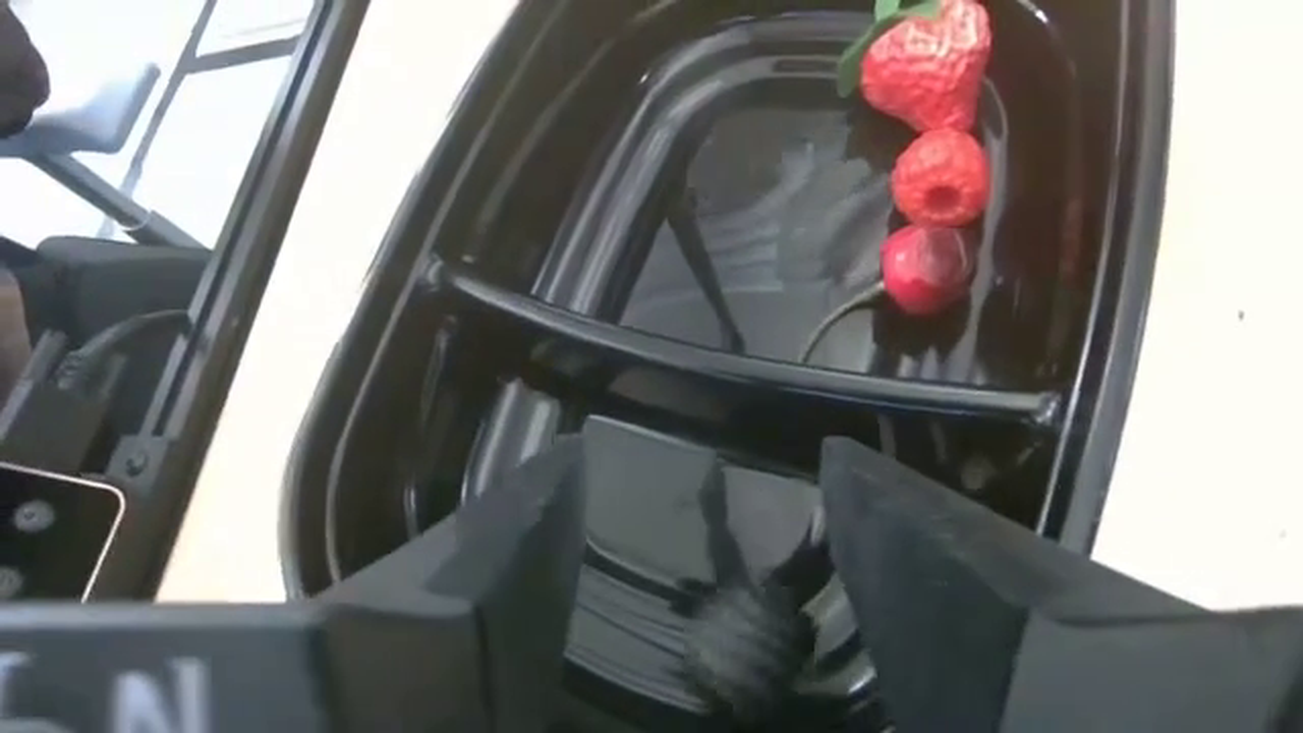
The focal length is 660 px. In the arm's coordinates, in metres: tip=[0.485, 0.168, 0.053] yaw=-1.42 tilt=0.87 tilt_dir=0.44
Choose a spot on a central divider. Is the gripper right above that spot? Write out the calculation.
Central divider: pixel (733, 363)
Going straight down, the gripper lands at: (766, 540)
Error right in the image ~ 0.001 m
Error up in the image ~ 0.028 m
Image right, in the arm's axes = (cos(yaw), sin(yaw)) = (cos(-1.42), sin(-1.42)) = (0.150, -0.989)
Image up, in the arm's axes = (-sin(yaw), cos(yaw)) = (0.989, 0.150)
Move = error right * image right + error up * image up = 0.001 * (0.150, -0.989) + 0.028 * (0.989, 0.150) = (0.028, 0.003) m
Goal = tip + move = (0.485, 0.168) + (0.028, 0.003) = (0.513, 0.171) m
Distance to move = sqrt(0.028**2 + 0.003**2) = 0.028 m
Lined up (within 0.02 m)? 0.028 >= 0.02, so no
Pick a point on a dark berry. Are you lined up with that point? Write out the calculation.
Dark berry: pixel (744, 636)
Going straight down, the gripper lands at: (766, 540)
Error right in the image ~ -0.006 m
Error up in the image ~ -0.020 m
Image right, in the arm's axes = (cos(yaw), sin(yaw)) = (cos(-1.42), sin(-1.42)) = (0.150, -0.989)
Image up, in the arm's axes = (-sin(yaw), cos(yaw)) = (0.989, 0.150)
Move = error right * image right + error up * image up = -0.006 * (0.150, -0.989) + (-0.020) * (0.989, 0.150) = (-0.021, 0.003) m
Goal = tip + move = (0.485, 0.168) + (-0.021, 0.003) = (0.464, 0.171) m
Distance to move = sqrt((-0.021)**2 + 0.003**2) = 0.021 m
Lined up (within 0.02 m)? 0.021 >= 0.02, so no
